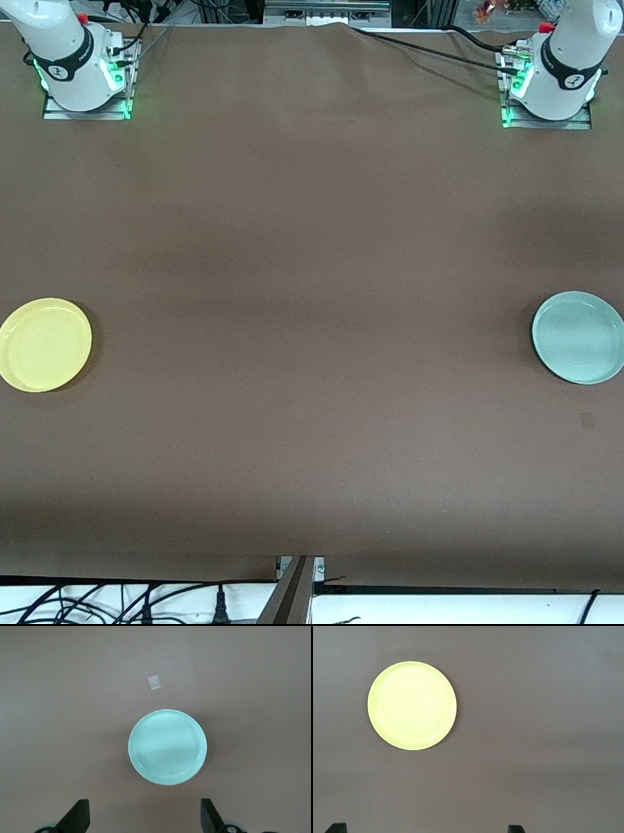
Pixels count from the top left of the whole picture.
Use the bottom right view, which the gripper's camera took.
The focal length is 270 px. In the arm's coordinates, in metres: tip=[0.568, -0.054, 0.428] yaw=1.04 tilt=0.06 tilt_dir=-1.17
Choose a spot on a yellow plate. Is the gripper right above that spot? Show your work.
Yellow plate: pixel (412, 706)
Spot straight below the gripper: (448, 728)
Gap right in the image ≈ -0.077 m
Gap up in the image ≈ 0.048 m
Image right, in the arm's axes = (cos(yaw), sin(yaw)) = (cos(1.04), sin(1.04)) = (0.506, 0.862)
Image up, in the arm's axes = (-sin(yaw), cos(yaw)) = (-0.862, 0.506)
Move = gap right · image right + gap up · image up = -0.077 · (0.506, 0.862) + 0.048 · (-0.862, 0.506) = (-0.080, -0.042) m
Target = tip + move = (0.568, -0.054) + (-0.080, -0.042) = (0.488, -0.096) m
Length of the move = √((-0.080)² + (-0.042)²) = 0.090 m
Lined up (within 0.02 m)? 0.090 ≥ 0.02, so no
